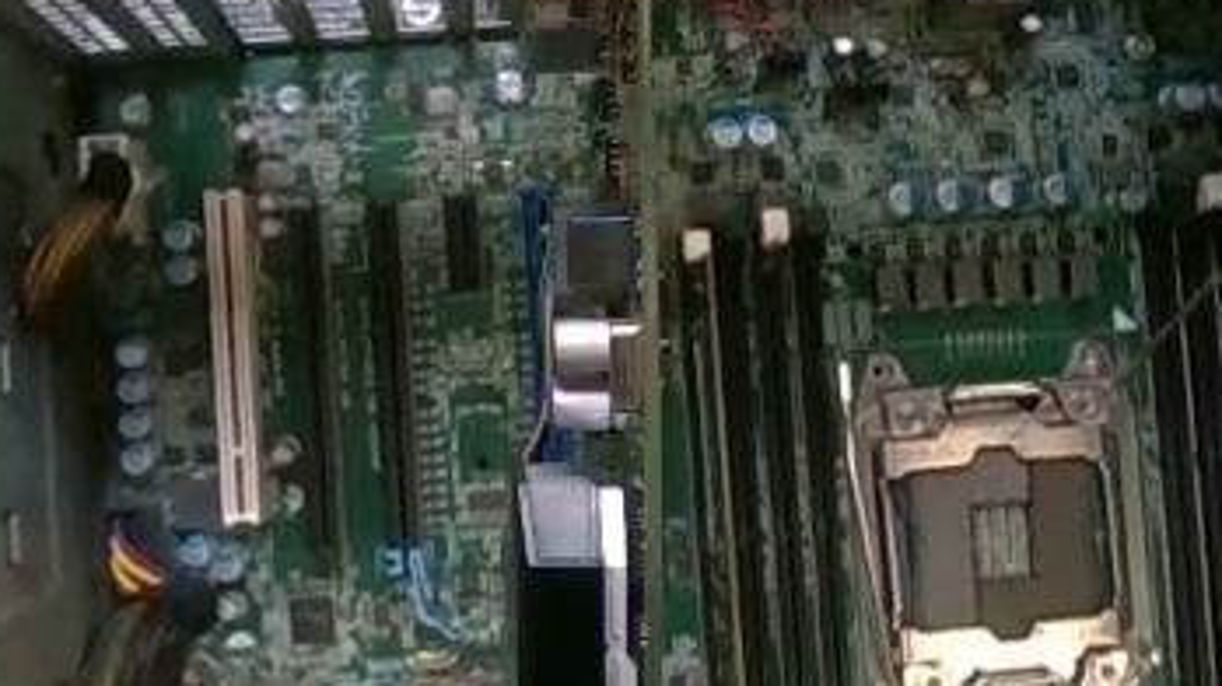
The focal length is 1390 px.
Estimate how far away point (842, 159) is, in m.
0.37
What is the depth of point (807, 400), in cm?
36.1
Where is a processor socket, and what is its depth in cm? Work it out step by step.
Pixel: (999, 519)
Opposite edges: (862, 552), (1141, 529)
Size in pixels = √((1141 − 862)² + (552 − 529)²) = 280 px
Physical size ≈ 7.4 cm
Distance = focal length × physical size / size in pixels = 1390 × 7.4 / 280 = 36.7 cm
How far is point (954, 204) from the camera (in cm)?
35.8
